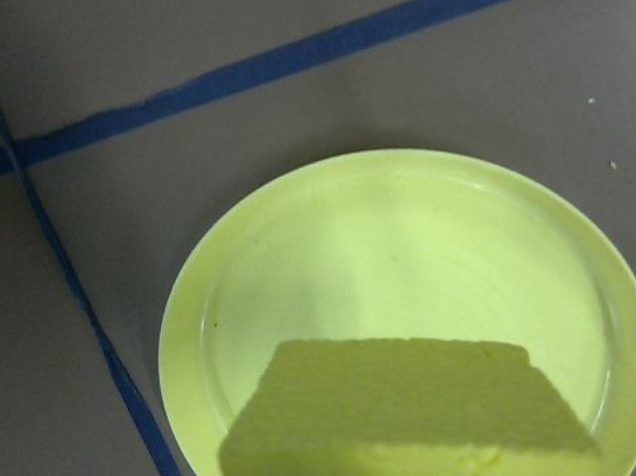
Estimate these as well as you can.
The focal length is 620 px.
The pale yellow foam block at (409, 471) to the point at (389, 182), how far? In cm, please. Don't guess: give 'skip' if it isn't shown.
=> 14.3 centimeters.
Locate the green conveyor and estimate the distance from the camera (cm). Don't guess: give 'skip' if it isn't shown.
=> skip
